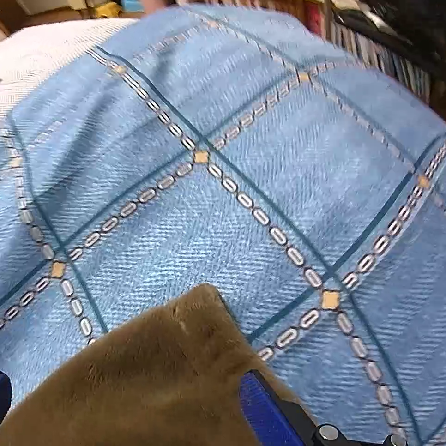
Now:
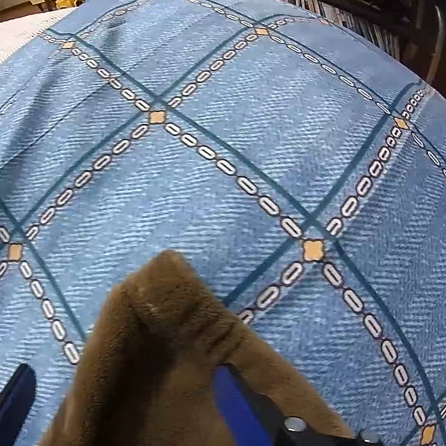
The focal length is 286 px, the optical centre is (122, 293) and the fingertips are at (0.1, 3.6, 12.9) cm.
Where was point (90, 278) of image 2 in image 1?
[129, 304]
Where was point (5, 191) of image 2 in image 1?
[53, 211]
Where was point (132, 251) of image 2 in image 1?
[169, 284]
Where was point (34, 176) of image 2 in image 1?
[81, 199]
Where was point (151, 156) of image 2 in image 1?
[193, 196]
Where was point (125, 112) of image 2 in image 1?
[171, 148]
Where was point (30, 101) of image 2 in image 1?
[80, 124]
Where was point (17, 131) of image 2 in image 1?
[67, 153]
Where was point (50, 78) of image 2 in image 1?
[101, 102]
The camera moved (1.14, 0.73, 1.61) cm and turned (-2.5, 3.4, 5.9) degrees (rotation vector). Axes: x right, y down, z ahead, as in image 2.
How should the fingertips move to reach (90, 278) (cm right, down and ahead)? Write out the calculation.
Match in image 1: (129, 304)
Lens distortion: small
Without the rotation = (129, 304) rotated by (2.5, -3.4, -5.9) degrees = (113, 292)
Shift in x = 113 - 90 = 23 px
Pixels from centre = 113 - 122 = -9 px
Depth = (focal length * move right - pixels from centre * move ahead) / shift = (286 * 1.14 - (-9) * 1.61) / 23 = (326.04 - (-14.49)) / 23 = 340.53 / 23 = 14.8 cm
Right of the camera = (x - centre x) * depth / focal length = (90 - 122) * 14.8 / 286 = -1.7 cm
Down from the camera = (y - centre y) * depth / focal length = (278 - 293) * 14.8 / 286 = -0.8 cm
Offset = (right, down, depth) - fingertips = (-1.7, -0.8, 14.8) - (0.1, 3.6, 12.9) = (-1.8, -4.4, 1.9) cm
Would closing now pinch that exact spot? no
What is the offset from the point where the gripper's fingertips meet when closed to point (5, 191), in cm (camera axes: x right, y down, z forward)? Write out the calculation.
Match in image 1: (53, 211)
Lens distortion: too large to triangulate
Depth by eye ~ 17.8 cm
Right of the camera ~ -8.1 cm
Down from the camera ~ -7.1 cm
Offset = (right, down, depth) - fingertips = (-8.1, -7.1, 17.8) - (0.1, 3.6, 12.9) = (-8.2, -10.7, 4.9) cm
Would closing now pinch that exact spot? no
